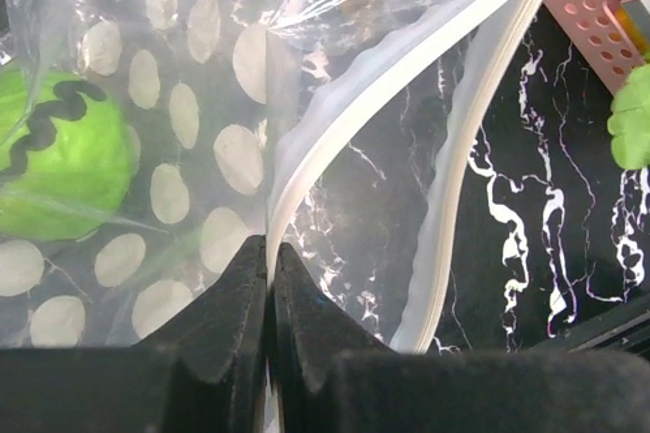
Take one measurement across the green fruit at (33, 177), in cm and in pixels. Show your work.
Real span: about 8.4 cm
Edges: (22, 236), (53, 72)
Apparent span = sqrt((53 - 22)^2 + (236 - 72)^2) = 167 px
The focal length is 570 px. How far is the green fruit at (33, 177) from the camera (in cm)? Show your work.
Distance = focal length * real span / apparent span = 570 * 8.4 / 167 = 28.7 cm
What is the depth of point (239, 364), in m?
0.072
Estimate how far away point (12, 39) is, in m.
0.295
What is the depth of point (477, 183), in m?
0.390
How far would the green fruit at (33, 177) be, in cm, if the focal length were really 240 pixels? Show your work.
Distance = focal length * real span / apparent span = 240 * 8.4 / 167 = 12.1 cm
